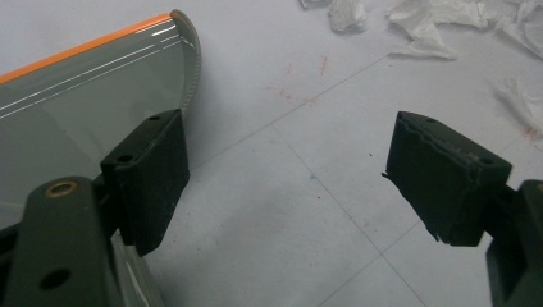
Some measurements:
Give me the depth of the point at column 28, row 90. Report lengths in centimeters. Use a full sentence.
From the viewpoint of this photo, the point at column 28, row 90 is 18.6 cm away.
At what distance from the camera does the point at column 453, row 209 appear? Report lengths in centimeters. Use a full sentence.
The point at column 453, row 209 is at a depth of 7.6 cm.
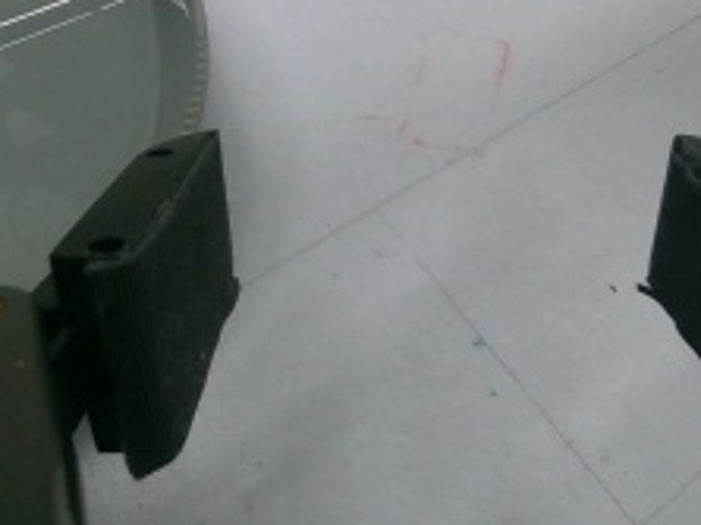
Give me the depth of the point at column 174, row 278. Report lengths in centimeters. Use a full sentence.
From the viewpoint of this photo, the point at column 174, row 278 is 8.9 cm away.
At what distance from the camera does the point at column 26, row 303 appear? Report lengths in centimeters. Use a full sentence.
The point at column 26, row 303 is at a depth of 8.0 cm.
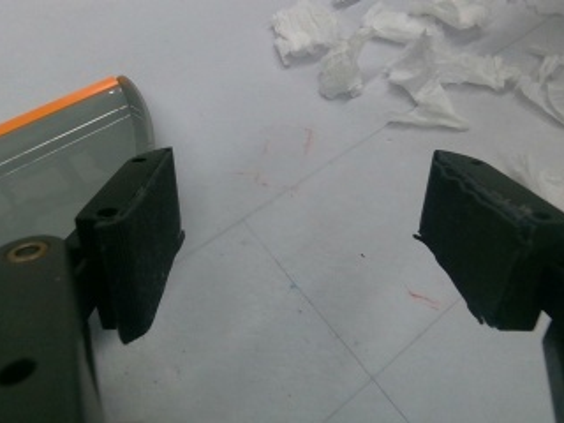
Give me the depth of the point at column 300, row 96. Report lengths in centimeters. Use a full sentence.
From the viewpoint of this photo, the point at column 300, row 96 is 23.6 cm away.
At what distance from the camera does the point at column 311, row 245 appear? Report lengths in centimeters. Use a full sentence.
The point at column 311, row 245 is at a depth of 18.4 cm.
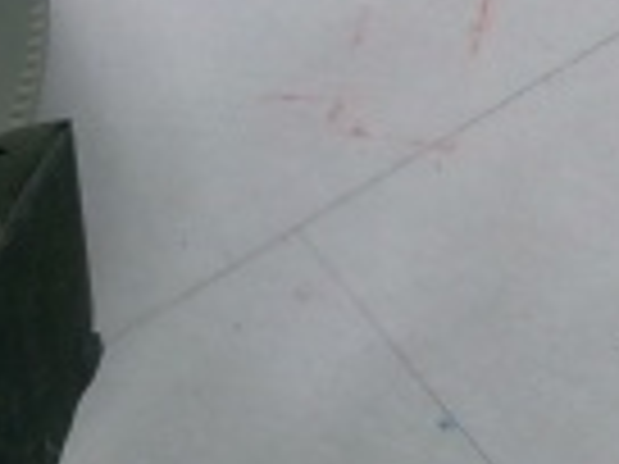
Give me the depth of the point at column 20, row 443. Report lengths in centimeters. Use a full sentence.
From the viewpoint of this photo, the point at column 20, row 443 is 8.9 cm away.
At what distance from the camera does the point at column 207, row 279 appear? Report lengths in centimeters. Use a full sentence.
The point at column 207, row 279 is at a depth of 16.6 cm.
